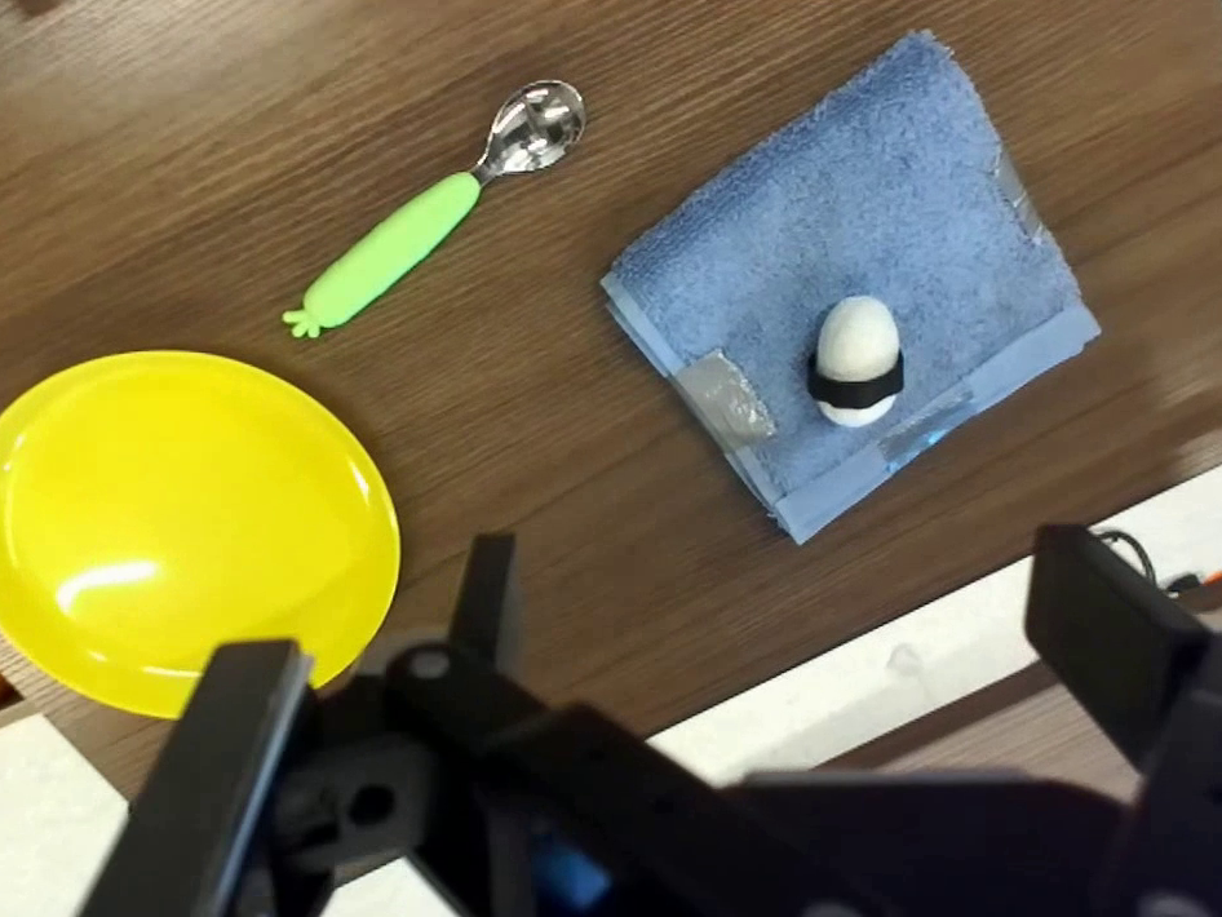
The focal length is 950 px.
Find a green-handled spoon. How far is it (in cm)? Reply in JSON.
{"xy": [388, 251], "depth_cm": 38.7}
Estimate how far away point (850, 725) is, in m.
1.50
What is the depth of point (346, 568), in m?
0.45
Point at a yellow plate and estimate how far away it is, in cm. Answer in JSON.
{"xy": [175, 528], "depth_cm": 43.6}
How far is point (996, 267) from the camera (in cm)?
42.2
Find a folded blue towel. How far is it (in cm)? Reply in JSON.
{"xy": [897, 181], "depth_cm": 39.6}
